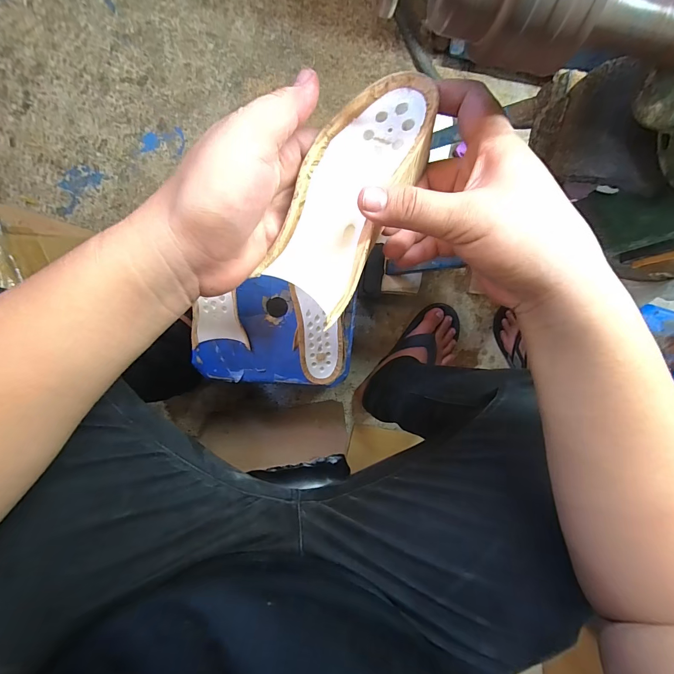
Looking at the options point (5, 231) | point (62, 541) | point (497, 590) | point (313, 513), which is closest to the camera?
point (62, 541)

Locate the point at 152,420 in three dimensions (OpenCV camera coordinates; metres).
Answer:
(-0.186, 0.084, 0.347)

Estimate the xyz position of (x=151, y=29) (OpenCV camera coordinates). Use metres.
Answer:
(-0.342, -0.567, 0.635)

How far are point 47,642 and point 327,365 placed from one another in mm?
389

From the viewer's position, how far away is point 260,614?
230 mm

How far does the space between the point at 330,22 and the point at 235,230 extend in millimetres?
723

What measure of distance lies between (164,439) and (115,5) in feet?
2.601

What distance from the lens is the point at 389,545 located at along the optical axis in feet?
1.121

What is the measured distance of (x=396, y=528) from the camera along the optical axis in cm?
34.5

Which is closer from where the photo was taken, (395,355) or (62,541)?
(62,541)

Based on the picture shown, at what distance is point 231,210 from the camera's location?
0.179m

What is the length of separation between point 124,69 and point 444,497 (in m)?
0.884

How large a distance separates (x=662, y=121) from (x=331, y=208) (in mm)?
203

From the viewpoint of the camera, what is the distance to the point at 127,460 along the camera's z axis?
310 millimetres

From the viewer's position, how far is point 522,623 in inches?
11.84

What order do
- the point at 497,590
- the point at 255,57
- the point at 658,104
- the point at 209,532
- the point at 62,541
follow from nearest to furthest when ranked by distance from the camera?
1. the point at 658,104
2. the point at 62,541
3. the point at 497,590
4. the point at 209,532
5. the point at 255,57

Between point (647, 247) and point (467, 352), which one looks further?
point (467, 352)

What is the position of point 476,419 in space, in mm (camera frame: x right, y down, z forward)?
(152, 90, 376)

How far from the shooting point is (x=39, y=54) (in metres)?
0.628

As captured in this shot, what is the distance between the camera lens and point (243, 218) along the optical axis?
0.186 metres

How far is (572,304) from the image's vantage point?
19.5cm

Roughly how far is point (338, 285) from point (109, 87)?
73.2cm

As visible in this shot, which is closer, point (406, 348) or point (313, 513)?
point (313, 513)
